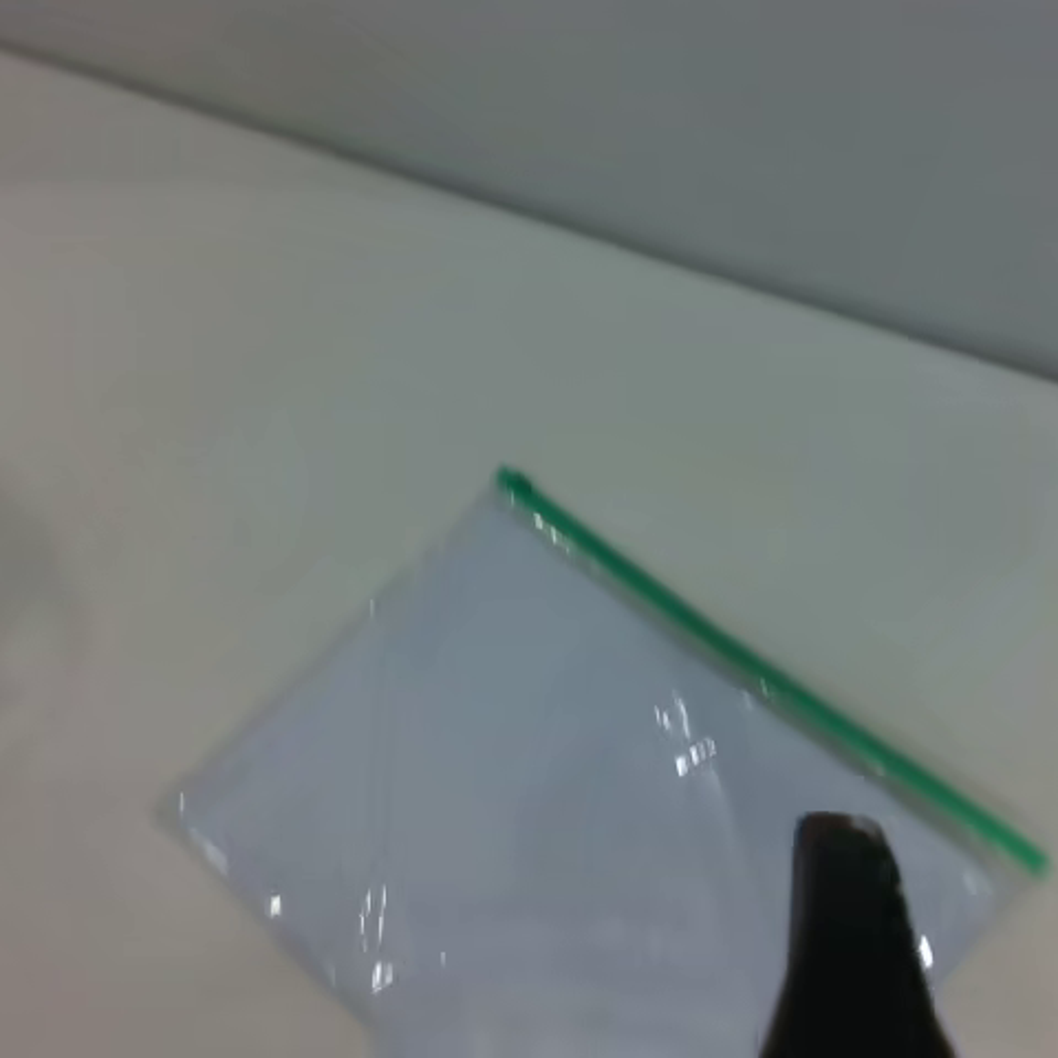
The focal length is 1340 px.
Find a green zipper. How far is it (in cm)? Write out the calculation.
Pixel: (845, 737)
Endpoints: (496, 481), (1042, 873)
Apparent size = sqrt((1042 - 496)^2 + (873 - 481)^2) = 672 px
Physical size ≈ 31.4 cm
Depth = focal length * physical size / apparent size = 1340 * 31.4 / 672 = 62.6 cm
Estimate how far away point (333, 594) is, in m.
0.664
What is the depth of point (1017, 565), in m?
0.624
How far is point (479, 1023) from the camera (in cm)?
55.7
